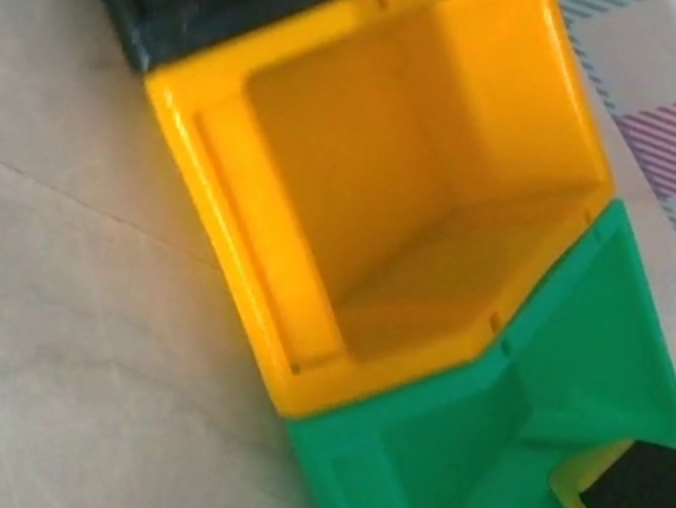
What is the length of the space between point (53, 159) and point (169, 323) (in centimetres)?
6.7

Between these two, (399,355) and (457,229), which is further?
(457,229)

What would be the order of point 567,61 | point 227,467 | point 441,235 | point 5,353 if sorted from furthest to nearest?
1. point 441,235
2. point 567,61
3. point 227,467
4. point 5,353

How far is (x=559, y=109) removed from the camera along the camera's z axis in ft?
1.10

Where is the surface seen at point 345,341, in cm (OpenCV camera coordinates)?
(0.2, 2.7, 25.6)

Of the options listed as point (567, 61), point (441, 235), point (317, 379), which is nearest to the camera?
point (317, 379)

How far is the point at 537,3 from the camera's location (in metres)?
0.32

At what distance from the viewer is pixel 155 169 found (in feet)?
0.89

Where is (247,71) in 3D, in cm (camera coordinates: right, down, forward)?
(-2.7, -5.5, 23.0)

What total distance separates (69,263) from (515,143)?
20.3 centimetres

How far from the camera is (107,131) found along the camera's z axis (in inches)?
10.13

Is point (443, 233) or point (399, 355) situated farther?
point (443, 233)

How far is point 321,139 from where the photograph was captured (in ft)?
1.06

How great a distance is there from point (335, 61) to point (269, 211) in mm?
118

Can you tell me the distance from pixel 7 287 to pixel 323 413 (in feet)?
0.34

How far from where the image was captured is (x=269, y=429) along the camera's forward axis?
0.30m

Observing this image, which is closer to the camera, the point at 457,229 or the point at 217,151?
the point at 217,151

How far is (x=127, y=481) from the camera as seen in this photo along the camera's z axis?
0.832 ft

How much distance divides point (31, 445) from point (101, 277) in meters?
0.05

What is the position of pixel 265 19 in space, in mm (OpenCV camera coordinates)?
(-22, -69, 226)

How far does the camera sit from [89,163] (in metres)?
0.25

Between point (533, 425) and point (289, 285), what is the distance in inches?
7.11

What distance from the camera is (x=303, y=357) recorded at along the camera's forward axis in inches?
9.98
